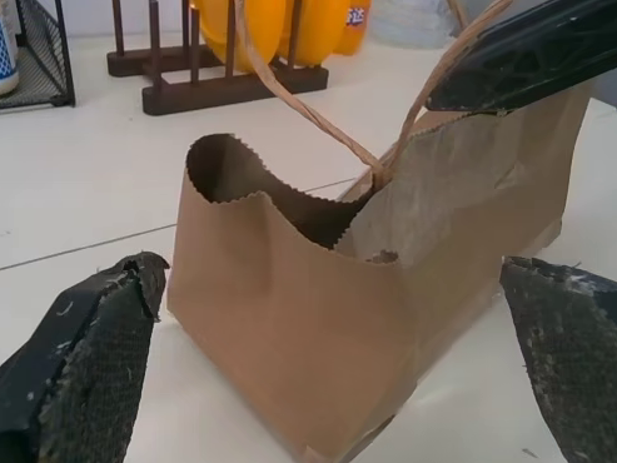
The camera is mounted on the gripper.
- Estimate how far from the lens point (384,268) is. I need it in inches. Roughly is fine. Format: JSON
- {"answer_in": 5}
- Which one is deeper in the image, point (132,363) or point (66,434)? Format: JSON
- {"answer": "point (132,363)"}
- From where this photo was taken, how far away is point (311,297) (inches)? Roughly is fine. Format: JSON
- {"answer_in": 6}
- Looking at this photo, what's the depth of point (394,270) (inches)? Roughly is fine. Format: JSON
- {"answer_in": 6}
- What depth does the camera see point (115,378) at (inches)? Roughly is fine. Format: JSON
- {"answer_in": 3}
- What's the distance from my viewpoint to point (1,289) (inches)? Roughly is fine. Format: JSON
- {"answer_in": 10}
